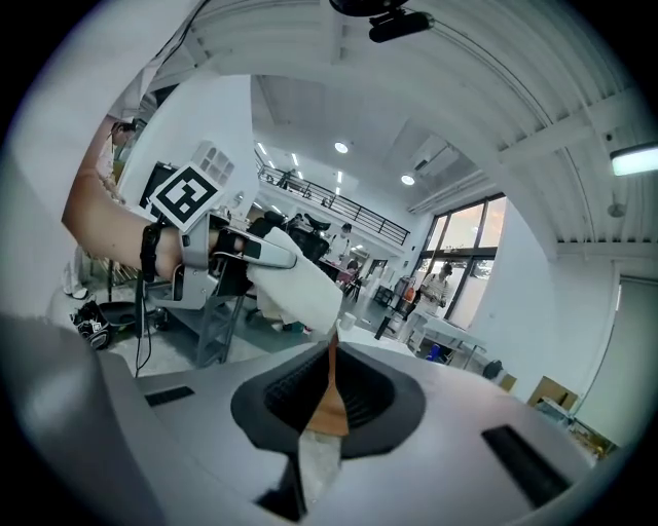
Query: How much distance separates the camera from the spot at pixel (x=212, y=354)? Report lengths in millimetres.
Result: 910 mm
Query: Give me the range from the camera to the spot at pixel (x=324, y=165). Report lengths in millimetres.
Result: 6913 mm
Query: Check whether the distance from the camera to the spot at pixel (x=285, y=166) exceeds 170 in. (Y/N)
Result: Y
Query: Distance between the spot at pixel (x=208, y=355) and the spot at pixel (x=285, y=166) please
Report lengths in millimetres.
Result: 9011 mm
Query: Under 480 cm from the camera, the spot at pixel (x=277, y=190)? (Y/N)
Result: N
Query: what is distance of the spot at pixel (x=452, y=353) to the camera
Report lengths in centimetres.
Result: 265.5 cm
